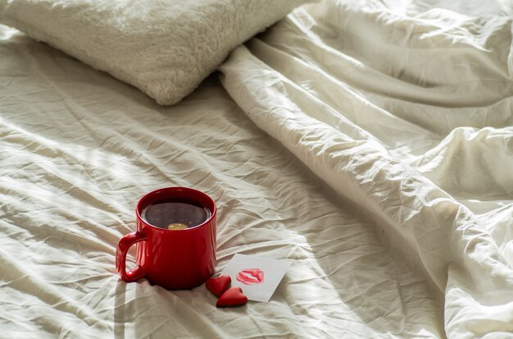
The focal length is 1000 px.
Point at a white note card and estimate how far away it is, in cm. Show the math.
Position in the image: (256, 275)
Opposite edges: (222, 272), (282, 277)
Span in the image = sqrt((282 - 222)**2 + (277 - 272)**2) = 60 px
Real span ~ 6.5 cm
Distance = focal length * real span / span in the image = 1000 * 6.5 / 60 = 108.3 cm
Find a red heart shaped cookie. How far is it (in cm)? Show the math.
Position in the image: (232, 298)
Opposite edges: (215, 304), (245, 295)
Span in the image = sqrt((245 - 215)**2 + (304 - 295)**2) = 31 px
Real span ~ 3.2 cm
Distance = focal length * real span / span in the image = 1000 * 3.2 / 31 = 103.2 cm
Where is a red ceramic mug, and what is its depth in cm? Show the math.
Position in the image: (170, 245)
Opposite edges: (128, 281), (215, 206)
Span in the image = sqrt((215 - 128)**2 + (281 - 206)**2) = 115 px
Real span ~ 12.0 cm
Distance = focal length * real span / span in the image = 1000 * 12.0 / 115 = 104.3 cm
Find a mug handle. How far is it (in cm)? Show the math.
Position in the image: (122, 257)
Opposite edges: (127, 281), (129, 233)
Span in the image = sqrt((129 - 127)**2 + (281 - 233)**2) = 48 px
Real span ~ 5.0 cm
Distance = focal length * real span / span in the image = 1000 * 5.0 / 48 = 104.2 cm
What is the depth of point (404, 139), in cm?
131.3
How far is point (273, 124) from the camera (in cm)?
127.9
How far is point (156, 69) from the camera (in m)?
1.410
